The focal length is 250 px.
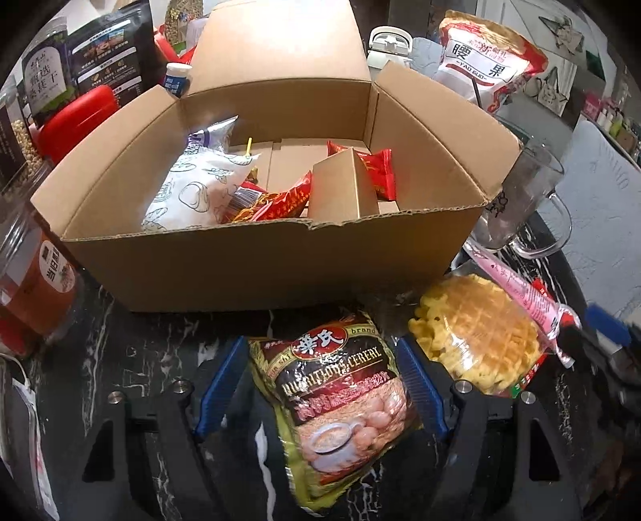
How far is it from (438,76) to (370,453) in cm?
40.1

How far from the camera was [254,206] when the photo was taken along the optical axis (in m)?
0.181

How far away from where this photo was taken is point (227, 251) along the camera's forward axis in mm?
93

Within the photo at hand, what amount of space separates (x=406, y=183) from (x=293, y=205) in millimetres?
99

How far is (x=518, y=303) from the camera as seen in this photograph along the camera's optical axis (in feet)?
0.451

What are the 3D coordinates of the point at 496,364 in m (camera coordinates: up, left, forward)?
(-0.048, -0.090, 0.094)

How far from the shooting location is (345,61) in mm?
216

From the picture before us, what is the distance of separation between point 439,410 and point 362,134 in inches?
12.33

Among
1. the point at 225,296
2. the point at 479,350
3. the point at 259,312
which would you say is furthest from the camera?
the point at 259,312

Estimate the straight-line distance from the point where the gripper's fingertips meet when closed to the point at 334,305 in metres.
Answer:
0.033

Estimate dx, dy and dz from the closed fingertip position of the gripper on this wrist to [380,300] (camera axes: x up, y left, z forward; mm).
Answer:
(16, -40, 25)

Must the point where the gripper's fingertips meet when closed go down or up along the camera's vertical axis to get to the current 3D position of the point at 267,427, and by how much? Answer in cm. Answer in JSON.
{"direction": "down", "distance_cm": 5.3}

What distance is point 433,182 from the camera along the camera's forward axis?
0.481ft

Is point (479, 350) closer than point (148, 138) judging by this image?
Yes

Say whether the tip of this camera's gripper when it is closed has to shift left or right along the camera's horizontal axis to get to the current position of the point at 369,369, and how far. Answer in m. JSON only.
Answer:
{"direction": "right", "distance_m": 0.023}

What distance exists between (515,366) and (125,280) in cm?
22.1

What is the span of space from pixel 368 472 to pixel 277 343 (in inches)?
3.60

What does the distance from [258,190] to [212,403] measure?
17.4cm

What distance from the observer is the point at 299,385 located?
0.330 ft

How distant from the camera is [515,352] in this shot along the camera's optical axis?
98mm

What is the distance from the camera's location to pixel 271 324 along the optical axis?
152 millimetres

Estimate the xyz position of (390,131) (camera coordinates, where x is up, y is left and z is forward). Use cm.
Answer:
(13.7, -7.0, 20.5)

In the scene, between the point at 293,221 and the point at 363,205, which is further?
the point at 363,205

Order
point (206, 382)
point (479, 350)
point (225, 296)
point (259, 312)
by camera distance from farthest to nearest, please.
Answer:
point (259, 312) > point (225, 296) > point (479, 350) > point (206, 382)

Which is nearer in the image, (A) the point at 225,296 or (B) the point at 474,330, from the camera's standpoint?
(B) the point at 474,330

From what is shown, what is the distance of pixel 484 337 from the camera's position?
0.106 m

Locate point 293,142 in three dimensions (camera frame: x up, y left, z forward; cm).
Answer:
(16.0, 3.2, 27.4)
